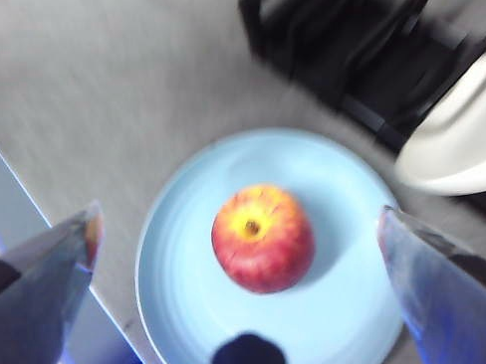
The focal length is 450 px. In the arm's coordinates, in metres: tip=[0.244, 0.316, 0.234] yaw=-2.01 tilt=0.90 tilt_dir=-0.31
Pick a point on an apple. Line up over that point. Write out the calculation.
Apple: at (262, 238)
Going straight down, the gripper lands at: (287, 318)
Gap right in the image ≈ -0.010 m
Gap up in the image ≈ 0.040 m
Image right, in the arm's axes = (cos(yaw), sin(yaw)) = (cos(-2.01), sin(-2.01)) = (-0.425, -0.905)
Image up, in the arm's axes = (-sin(yaw), cos(yaw)) = (0.905, -0.425)
Move = gap right × image right + gap up × image up = -0.010 × (-0.425, -0.905) + 0.040 × (0.905, -0.425) = (0.040, -0.008) m
New position = tip + move = (0.244, 0.316) + (0.040, -0.008) = (0.284, 0.308) m
Length of the move = √(0.040² + (-0.008)²) = 0.041 m
Lined up before the move (within 0.02 m)? 0.041 ≥ 0.02, so no
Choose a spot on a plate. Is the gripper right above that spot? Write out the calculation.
Plate: at (345, 312)
Going straight down, the gripper lands at: (287, 318)
Gap right in the image ≈ 0.042 m
Gap up in the image ≈ 0.003 m
Image right, in the arm's axes = (cos(yaw), sin(yaw)) = (cos(-2.01), sin(-2.01)) = (-0.425, -0.905)
Image up, in the arm's axes = (-sin(yaw), cos(yaw)) = (0.905, -0.425)
Move = gap right × image right + gap up × image up = 0.042 × (-0.425, -0.905) + 0.003 × (0.905, -0.425) = (-0.015, -0.039) m
New position = tip + move = (0.244, 0.316) + (-0.015, -0.039) = (0.229, 0.277) m
Length of the move = √((-0.015)² + (-0.039)²) = 0.042 m
Lined up (within 0.02 m)? 0.042 ≥ 0.02, so no
